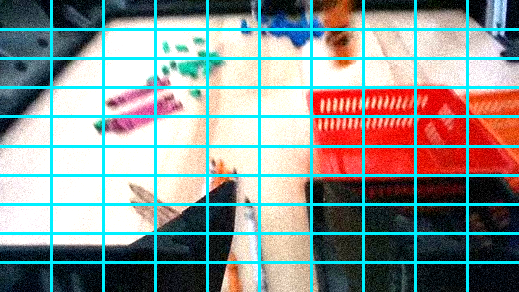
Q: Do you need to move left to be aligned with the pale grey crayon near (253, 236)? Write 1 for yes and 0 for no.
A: 1
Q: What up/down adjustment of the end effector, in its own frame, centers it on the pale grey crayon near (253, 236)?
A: Down 0.097 m.
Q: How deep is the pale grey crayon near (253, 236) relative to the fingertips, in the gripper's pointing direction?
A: 0.095 m.
